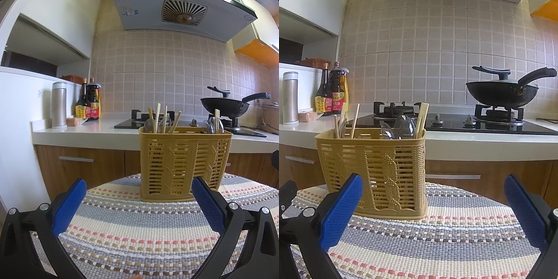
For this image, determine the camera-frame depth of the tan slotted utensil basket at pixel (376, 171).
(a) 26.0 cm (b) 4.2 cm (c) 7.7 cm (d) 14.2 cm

a

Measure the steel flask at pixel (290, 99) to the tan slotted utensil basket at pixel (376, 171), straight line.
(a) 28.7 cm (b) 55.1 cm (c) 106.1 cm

b

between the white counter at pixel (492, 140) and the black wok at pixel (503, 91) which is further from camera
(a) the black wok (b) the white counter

a

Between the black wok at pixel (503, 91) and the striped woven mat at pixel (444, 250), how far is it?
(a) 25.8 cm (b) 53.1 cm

b

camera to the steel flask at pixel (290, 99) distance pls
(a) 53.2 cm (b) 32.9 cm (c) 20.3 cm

a

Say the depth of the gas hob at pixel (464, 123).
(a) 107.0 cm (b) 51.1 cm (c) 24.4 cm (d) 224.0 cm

b

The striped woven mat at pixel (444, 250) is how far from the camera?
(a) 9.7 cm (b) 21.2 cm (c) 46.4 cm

b

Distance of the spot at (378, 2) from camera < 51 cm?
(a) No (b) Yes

a

